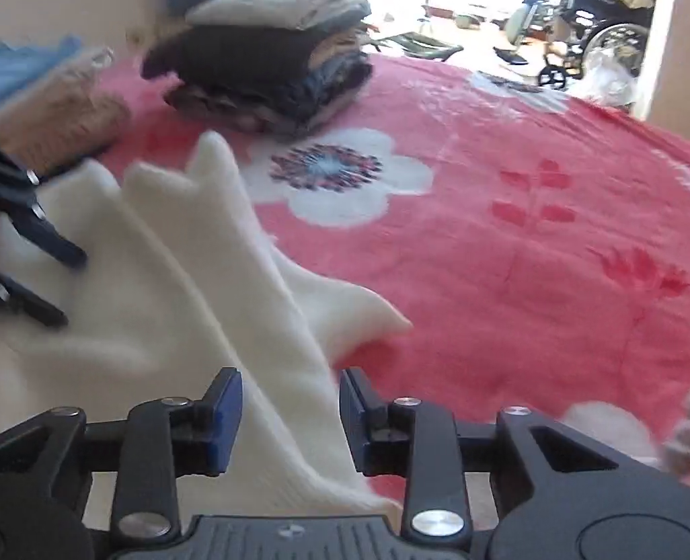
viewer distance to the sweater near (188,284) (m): 0.306
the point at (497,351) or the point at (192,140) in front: point at (497,351)
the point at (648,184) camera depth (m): 0.653
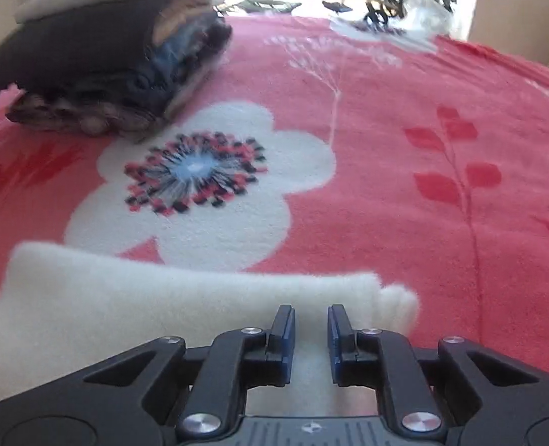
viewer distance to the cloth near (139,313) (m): 0.157
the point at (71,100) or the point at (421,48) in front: point at (71,100)
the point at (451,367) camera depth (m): 0.073
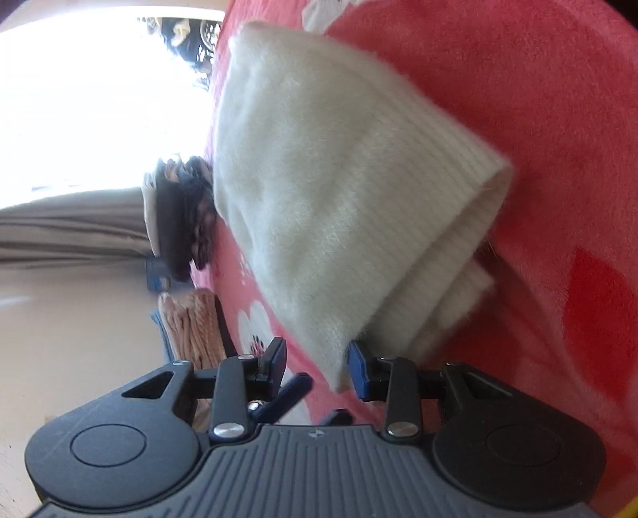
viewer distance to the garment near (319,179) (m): 0.147
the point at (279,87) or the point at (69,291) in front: point at (279,87)
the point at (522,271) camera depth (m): 0.111
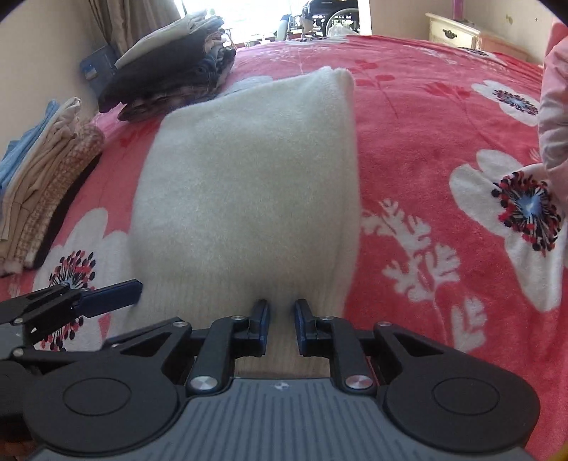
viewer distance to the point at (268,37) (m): 2.364
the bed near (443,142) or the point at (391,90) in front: bed near (443,142)
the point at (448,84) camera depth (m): 0.401
